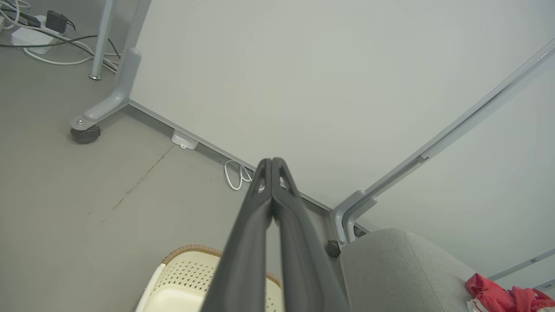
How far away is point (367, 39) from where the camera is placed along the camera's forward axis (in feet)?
1.899

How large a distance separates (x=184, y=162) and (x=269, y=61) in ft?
1.481

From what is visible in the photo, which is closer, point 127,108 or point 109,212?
point 109,212

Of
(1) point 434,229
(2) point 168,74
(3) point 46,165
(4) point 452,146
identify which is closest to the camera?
(3) point 46,165

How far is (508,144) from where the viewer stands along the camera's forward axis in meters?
0.735

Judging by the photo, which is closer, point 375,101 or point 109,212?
point 109,212

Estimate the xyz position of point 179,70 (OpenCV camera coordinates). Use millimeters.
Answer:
(-299, -240, 640)

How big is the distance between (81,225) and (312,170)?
2.288ft

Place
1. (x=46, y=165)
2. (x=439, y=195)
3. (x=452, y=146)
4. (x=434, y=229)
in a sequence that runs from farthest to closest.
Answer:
(x=434, y=229)
(x=439, y=195)
(x=452, y=146)
(x=46, y=165)

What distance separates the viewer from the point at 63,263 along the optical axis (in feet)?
1.270

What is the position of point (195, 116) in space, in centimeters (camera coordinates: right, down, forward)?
(-28.0, -11.1, 72.3)

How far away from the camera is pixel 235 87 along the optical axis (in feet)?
2.177

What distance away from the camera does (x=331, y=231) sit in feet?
3.192

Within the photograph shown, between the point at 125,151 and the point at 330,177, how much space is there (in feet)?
2.365

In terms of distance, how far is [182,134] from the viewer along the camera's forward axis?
0.778m

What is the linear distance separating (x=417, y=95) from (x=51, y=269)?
0.999m

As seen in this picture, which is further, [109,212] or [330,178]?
[330,178]

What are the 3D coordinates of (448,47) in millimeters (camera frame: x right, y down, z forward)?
(484, -290, 580)

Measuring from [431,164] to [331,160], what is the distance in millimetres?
391

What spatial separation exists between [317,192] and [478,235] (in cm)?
87.6

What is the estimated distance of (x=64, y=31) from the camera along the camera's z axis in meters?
0.810

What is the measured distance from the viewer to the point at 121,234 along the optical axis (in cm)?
48.2

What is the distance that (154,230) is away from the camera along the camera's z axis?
0.531 metres
